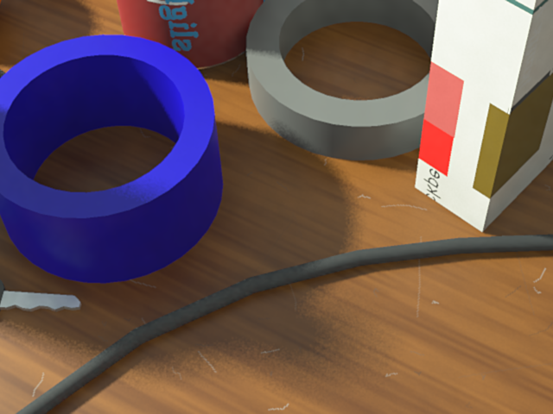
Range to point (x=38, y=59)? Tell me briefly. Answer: From where the picture was taken, point (x=38, y=59) is about 44.7 centimetres away.
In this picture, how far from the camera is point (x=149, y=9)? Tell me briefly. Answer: From where the picture was taken, point (x=149, y=9) is about 47.3 centimetres away.
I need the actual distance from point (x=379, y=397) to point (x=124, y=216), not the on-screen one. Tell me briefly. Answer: A straight line from point (x=379, y=397) to point (x=124, y=216) would be 12.3 centimetres long.
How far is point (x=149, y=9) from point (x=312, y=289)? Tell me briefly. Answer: The straight-line distance between point (x=149, y=9) and point (x=312, y=289) is 15.4 centimetres.
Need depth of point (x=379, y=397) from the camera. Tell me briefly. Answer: In this image, the depth of point (x=379, y=397) is roughly 39.9 centimetres.
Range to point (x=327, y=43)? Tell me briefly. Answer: Point (x=327, y=43) is at a depth of 51.4 centimetres.
